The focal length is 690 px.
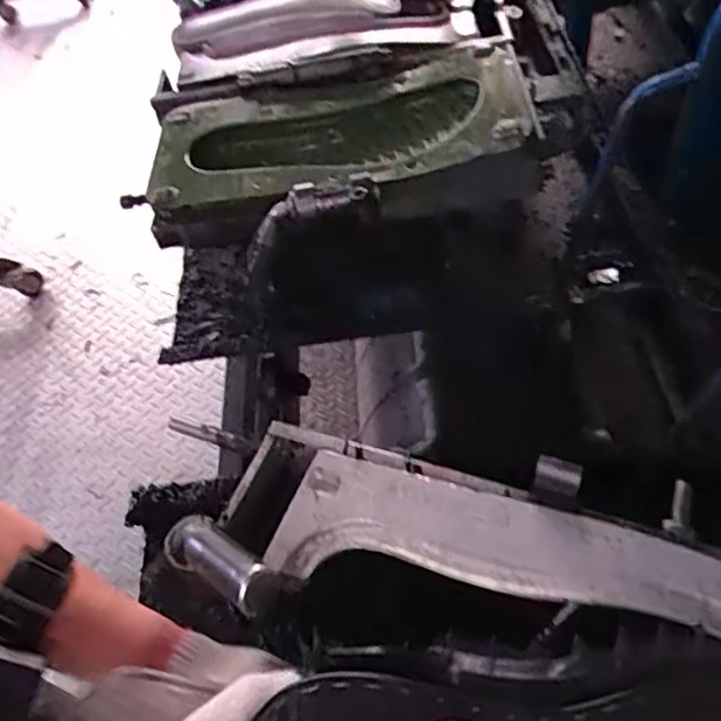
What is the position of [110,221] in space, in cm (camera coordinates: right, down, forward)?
(-67.8, -37.7, 186.3)

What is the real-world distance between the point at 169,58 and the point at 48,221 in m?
0.913

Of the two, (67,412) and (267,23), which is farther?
(67,412)

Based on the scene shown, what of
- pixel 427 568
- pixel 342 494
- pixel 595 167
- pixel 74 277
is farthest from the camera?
pixel 74 277

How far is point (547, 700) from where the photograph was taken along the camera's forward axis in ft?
0.934

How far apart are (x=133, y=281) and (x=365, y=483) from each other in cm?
135.9

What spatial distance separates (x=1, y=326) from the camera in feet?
5.456

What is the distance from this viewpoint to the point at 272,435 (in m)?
0.469

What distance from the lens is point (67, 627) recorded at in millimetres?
401

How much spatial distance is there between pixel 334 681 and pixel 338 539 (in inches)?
5.18

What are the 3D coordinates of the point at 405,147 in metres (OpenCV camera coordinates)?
(0.043, -0.202, 0.654)

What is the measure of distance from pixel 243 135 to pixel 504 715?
1.859 feet

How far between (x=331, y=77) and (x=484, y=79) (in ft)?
0.541

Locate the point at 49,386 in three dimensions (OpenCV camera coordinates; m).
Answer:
(-0.693, 0.058, 1.533)

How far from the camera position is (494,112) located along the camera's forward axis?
0.626 metres

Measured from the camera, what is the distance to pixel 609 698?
0.284m

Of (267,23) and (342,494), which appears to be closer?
(342,494)

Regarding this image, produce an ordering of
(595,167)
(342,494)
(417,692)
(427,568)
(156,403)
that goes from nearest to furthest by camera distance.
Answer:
1. (417,692)
2. (427,568)
3. (342,494)
4. (595,167)
5. (156,403)

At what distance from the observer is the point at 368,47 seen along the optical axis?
28.51 inches

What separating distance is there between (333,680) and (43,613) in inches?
8.34

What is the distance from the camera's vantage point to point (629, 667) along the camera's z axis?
29.1 cm

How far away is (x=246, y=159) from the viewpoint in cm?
65.0

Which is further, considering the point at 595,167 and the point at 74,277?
the point at 74,277
